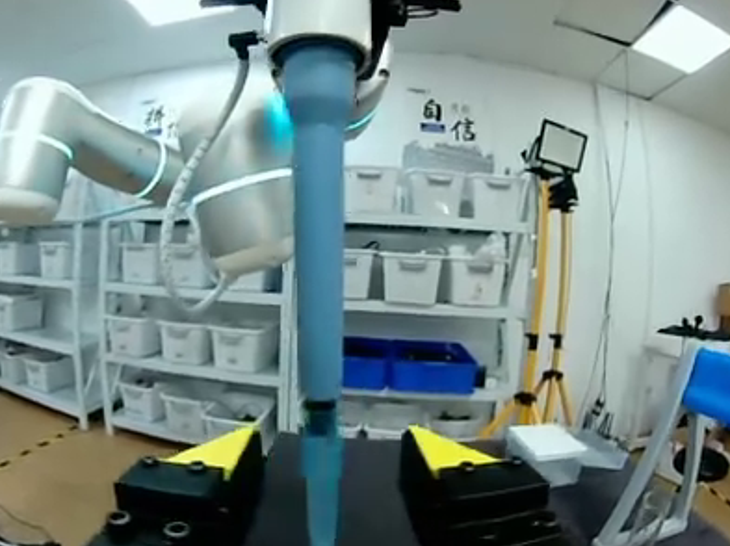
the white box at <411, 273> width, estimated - 0.25 m
